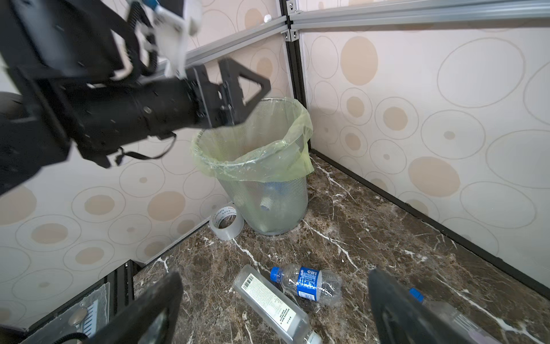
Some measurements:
> Before grasping the bottle at (x=279, y=312), what lateral and vertical alignment move is needed? Tell me briefly.
12mm to the right and 312mm down to line up with the bottle at (x=279, y=312).
> What does the arm have to do, in the gripper's frame, to bring its fingertips to the blue label at (x=306, y=284)? Tell me briefly.
Go 69mm to the right, 291mm down and 194mm forward.
> gripper pushed 70mm where it points... still short of the bottle at (x=279, y=312)?
Yes.
